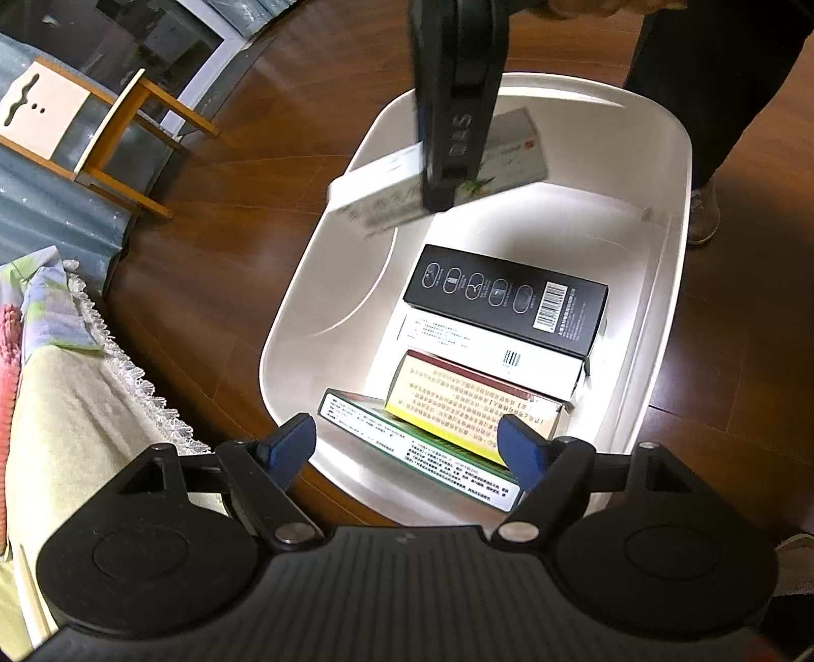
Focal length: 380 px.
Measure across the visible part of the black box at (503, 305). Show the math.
Real size ≈ 4.5 cm
Edges: (496, 331), (517, 262)
Apparent size = √((517 - 496)² + (331 - 262)²) = 72 px
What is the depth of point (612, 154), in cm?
23.3
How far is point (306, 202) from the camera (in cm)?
71.9
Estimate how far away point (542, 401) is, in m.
0.202
